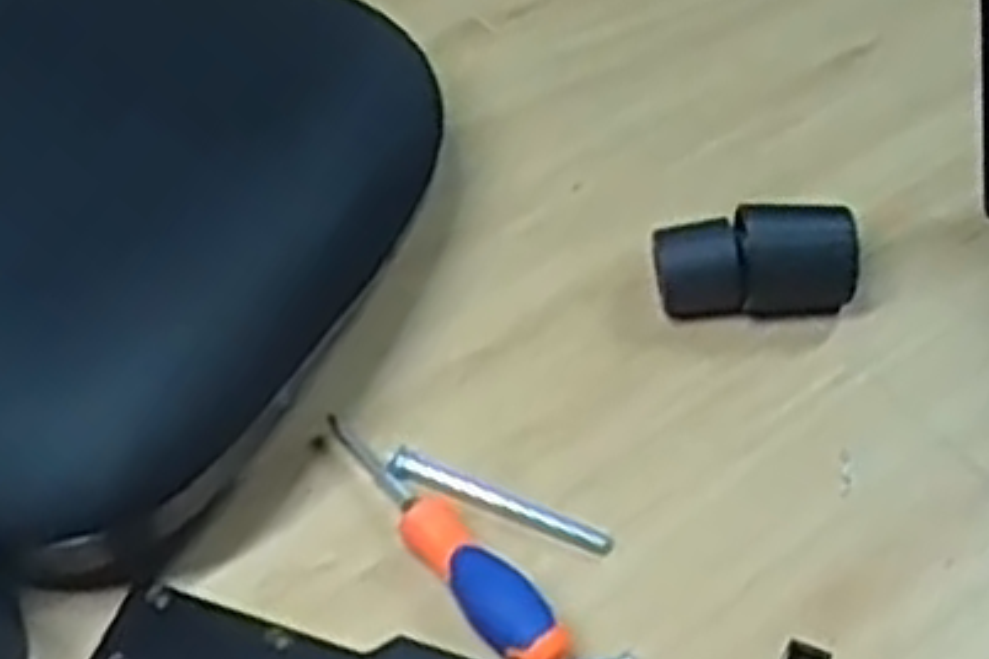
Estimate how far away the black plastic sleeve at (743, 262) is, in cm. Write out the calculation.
Edges: (652, 263), (859, 259)
True size ≈ 11.3 cm
Size in pixels = sqrt((859 - 652)^2 + (263 - 259)^2) = 207 px
Focal length ≈ 1510 px
Distance = focal length * true size / size in pixels = 1510 * 11.3 / 207 = 82.4 cm
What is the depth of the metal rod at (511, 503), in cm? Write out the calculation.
Edges: (388, 458), (610, 552)
True size ≈ 12.1 cm
Size in pixels = sqrt((610 - 388)^2 + (552 - 458)^2) = 241 px
Distance = focal length * true size / size in pixels = 1510 * 12.1 / 241 = 75.8 cm
